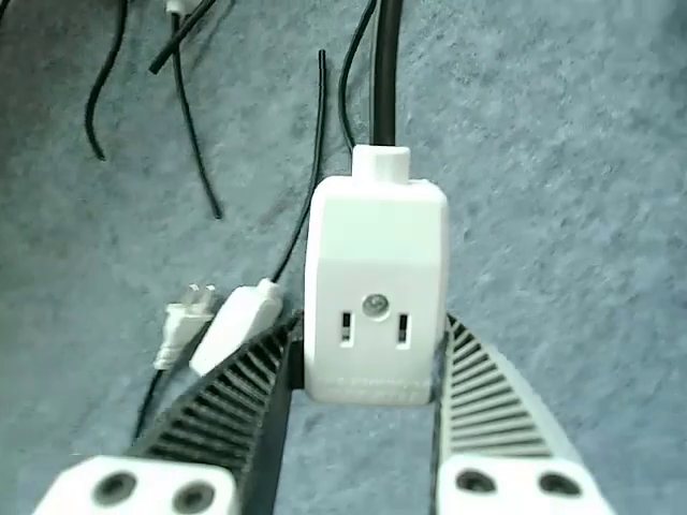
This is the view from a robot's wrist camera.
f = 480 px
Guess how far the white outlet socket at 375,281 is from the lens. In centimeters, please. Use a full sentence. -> In camera coordinates, the white outlet socket at 375,281 has a depth of 11 centimeters.
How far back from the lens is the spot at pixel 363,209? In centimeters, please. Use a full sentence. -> Looking through the camera, the spot at pixel 363,209 is about 11 centimeters away.
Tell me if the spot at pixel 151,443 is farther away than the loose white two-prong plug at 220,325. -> No
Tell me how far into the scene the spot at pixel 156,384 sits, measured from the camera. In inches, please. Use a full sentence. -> The spot at pixel 156,384 sits 11 inches from the camera.
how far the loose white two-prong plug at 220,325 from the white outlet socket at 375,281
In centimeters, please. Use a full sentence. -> The straight-line distance between the loose white two-prong plug at 220,325 and the white outlet socket at 375,281 is 15 centimeters.
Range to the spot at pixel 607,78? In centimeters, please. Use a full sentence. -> In camera coordinates, the spot at pixel 607,78 has a depth of 22 centimeters.
